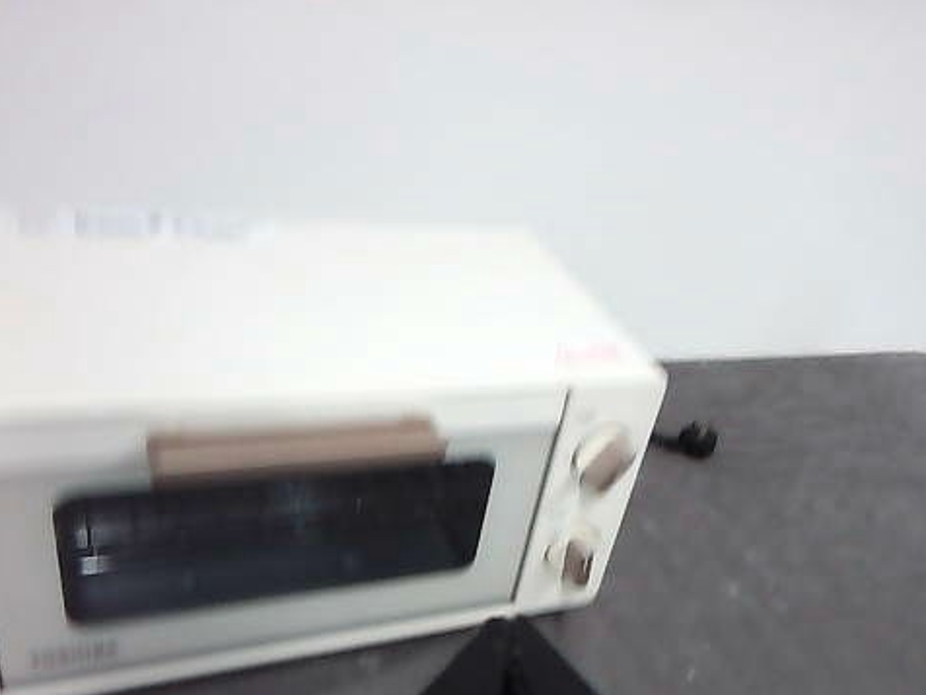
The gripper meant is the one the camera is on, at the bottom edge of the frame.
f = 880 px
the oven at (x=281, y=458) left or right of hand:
Left.
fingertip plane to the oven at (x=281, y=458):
0.272 m.
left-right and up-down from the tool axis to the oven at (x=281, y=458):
Left 0.104 m, down 0.065 m.
